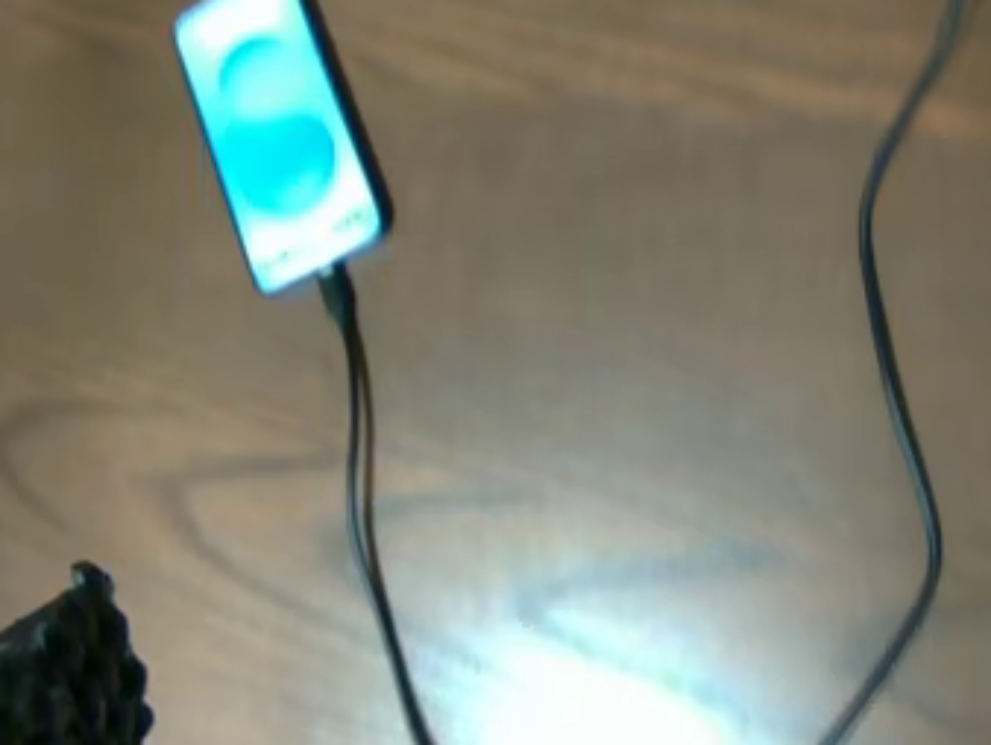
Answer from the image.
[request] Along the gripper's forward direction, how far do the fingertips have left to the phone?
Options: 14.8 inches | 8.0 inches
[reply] 14.8 inches
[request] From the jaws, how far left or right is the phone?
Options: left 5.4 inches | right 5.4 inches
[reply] left 5.4 inches
